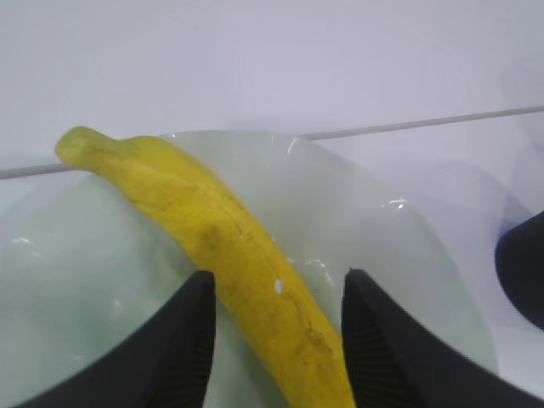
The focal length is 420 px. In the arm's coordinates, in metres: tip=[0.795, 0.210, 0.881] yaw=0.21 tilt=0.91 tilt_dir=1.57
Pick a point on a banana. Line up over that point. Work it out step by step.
Banana: pixel (229, 246)
Going straight down, the gripper lands at: (221, 355)
Gap right in the picture: about -0.006 m
Gap up in the picture: about 0.041 m
Picture right, in the arm's axes = (cos(yaw), sin(yaw)) = (cos(0.21), sin(0.21)) = (0.978, 0.208)
Picture up, in the arm's axes = (-sin(yaw), cos(yaw)) = (-0.208, 0.978)
Move = gap right * picture right + gap up * picture up = -0.006 * (0.978, 0.208) + 0.041 * (-0.208, 0.978) = (-0.014, 0.039) m
New position = tip + move = (0.795, 0.210) + (-0.014, 0.039) = (0.781, 0.249) m
Distance to move = sqrt((-0.014)^2 + 0.039^2) = 0.041 m
Lined up before moving (within 0.02 m)? 0.041 >= 0.02, so no
